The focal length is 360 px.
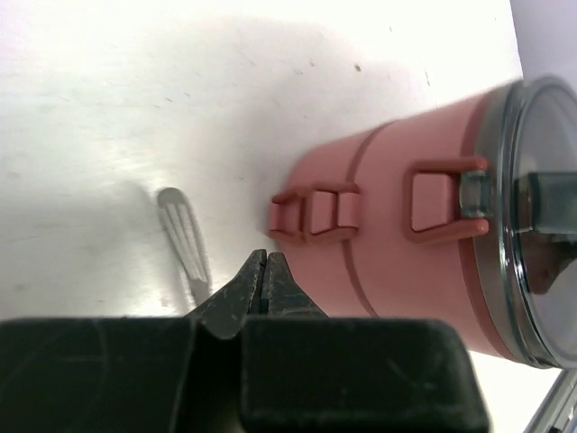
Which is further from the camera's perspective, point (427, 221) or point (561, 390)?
point (561, 390)

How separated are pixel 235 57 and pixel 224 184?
8.9 centimetres

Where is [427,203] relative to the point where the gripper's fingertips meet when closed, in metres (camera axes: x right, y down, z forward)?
(0.068, -0.024, 0.001)

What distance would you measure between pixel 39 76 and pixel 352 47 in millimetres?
244

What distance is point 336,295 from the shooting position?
0.719ft

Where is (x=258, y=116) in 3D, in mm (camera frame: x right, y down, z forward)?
(-16, -72, 248)

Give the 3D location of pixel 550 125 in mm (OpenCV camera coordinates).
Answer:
(125, -44, 162)

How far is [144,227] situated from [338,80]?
201mm

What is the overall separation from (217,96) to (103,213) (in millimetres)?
103

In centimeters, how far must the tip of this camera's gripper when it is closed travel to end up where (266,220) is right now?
10.0

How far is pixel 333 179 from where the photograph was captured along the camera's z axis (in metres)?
0.211

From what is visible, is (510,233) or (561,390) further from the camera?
(561,390)

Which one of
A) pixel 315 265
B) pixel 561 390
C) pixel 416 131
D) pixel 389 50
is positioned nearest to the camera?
pixel 416 131

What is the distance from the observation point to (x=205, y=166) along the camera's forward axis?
22.3cm

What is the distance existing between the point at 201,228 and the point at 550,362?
18.8 cm

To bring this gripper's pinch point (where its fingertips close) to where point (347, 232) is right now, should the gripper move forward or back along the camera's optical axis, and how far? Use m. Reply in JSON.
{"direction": "forward", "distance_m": 0.038}

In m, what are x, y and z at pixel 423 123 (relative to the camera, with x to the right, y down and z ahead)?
(0.072, -0.050, 0.180)

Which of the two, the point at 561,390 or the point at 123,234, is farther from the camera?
the point at 561,390

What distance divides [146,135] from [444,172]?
0.159 m

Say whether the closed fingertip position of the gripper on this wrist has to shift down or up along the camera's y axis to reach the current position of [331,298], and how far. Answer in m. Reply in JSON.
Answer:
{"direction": "down", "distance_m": 0.033}

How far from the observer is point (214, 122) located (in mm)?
228

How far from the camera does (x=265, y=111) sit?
0.828 feet

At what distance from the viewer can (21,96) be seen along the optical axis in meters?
0.169

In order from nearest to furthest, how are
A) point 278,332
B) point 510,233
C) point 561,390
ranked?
point 278,332 < point 510,233 < point 561,390

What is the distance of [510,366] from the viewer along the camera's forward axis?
458mm

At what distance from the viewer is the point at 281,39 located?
26.5 cm

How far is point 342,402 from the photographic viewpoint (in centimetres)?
2.9
